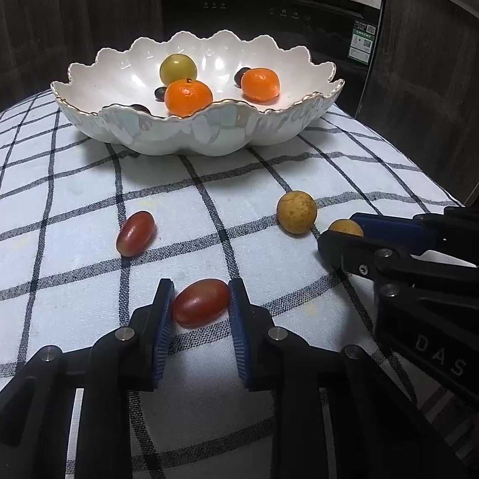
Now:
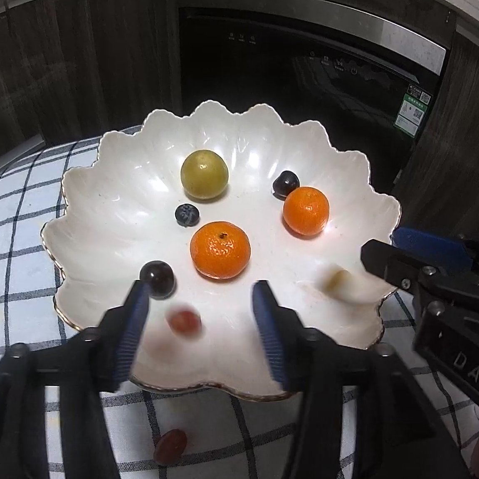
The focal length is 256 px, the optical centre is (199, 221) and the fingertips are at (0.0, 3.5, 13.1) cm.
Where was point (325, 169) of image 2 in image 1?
[277, 65]
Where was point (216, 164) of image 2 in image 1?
[186, 61]
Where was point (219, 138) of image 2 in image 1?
[191, 53]
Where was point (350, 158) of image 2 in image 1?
[294, 52]
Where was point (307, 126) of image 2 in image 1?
[260, 40]
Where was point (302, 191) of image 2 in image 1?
[255, 69]
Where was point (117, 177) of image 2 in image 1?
[110, 78]
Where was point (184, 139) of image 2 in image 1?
[162, 53]
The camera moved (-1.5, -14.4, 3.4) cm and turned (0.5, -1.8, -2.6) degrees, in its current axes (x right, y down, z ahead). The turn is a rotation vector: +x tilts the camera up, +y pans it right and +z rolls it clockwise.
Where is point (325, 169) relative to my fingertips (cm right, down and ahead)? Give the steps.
Same point in image 1: (277, 65)
Lens distortion: too large to triangulate
Depth by eye ≈ 24.2 cm
Right of the camera ≈ 13.3 cm
Down from the camera ≈ -5.5 cm
Offset = (right, down, depth) − fingertips = (13.3, -5.5, 24.2) − (0.0, 3.5, 13.1) = (13.3, -9.0, 11.1) cm
Between the fingers? no
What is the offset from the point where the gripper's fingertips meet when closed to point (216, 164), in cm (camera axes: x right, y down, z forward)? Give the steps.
Same point in image 1: (186, 61)
Lens distortion: too large to triangulate
Depth by eye ≈ 24.0 cm
Right of the camera ≈ 1.6 cm
Down from the camera ≈ -5.5 cm
Offset = (right, down, depth) − fingertips = (1.6, -5.5, 24.0) − (0.0, 3.5, 13.1) = (1.6, -9.0, 10.9) cm
Between the fingers? no
